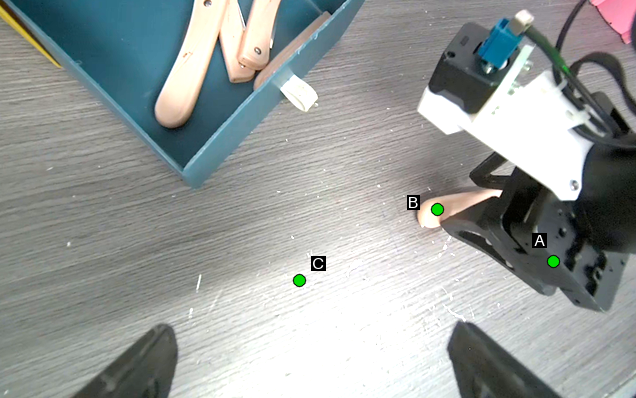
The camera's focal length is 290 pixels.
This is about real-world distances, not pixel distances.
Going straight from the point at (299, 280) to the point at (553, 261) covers 149 millimetres.
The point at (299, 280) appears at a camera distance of 219 millimetres.
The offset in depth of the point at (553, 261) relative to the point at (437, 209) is -92 millimetres.
